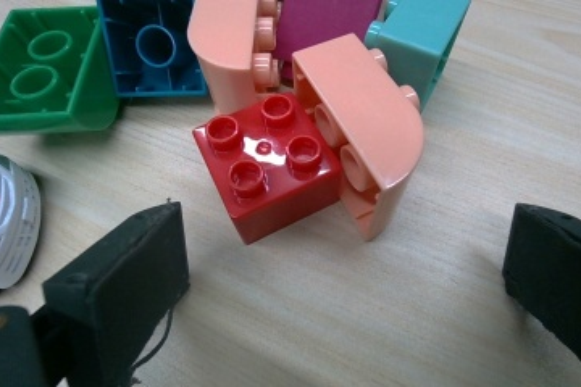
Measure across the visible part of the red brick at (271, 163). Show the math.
Real size ≈ 3.5 cm
Edges: (245, 108), (298, 218)
Size in pixels = √((298 - 245)² + (218 - 108)²) = 122 px
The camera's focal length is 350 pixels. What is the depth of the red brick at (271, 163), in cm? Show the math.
Distance from the camera = focal length × real size / size in pixels = 350 × 3.5 / 122 = 10.0 cm
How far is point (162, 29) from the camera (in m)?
0.113
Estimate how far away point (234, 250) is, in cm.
10.2
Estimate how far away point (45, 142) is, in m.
0.121
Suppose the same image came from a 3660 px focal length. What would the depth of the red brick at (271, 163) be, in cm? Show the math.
Distance from the camera = focal length × real size / size in pixels = 3660 × 3.5 / 122 = 105.0 cm
